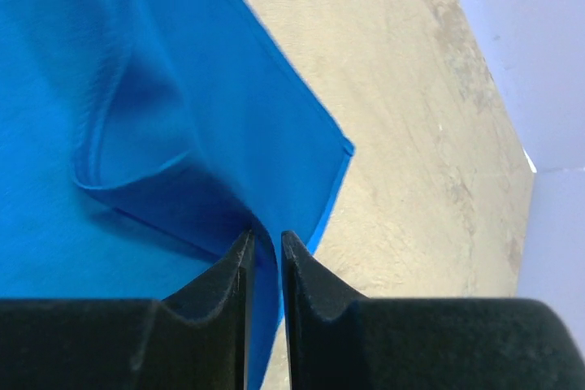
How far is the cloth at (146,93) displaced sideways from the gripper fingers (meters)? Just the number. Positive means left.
0.049
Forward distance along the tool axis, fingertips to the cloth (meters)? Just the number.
0.042
